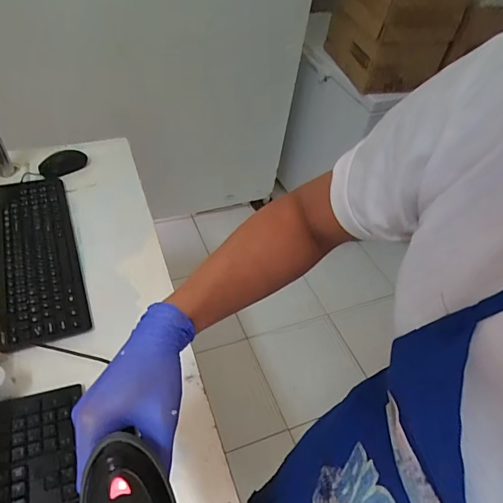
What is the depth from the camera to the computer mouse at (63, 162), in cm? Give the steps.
Opposite edges: (38, 171), (87, 155)
True size across the view ≈ 11.8 cm
Apparent size = √((87 - 38)² + (171 - 155)²) = 52 px
Focal length ≈ 400 px
Distance = focal length · true size / apparent size = 400 · 11.8 / 52 = 90.8 cm
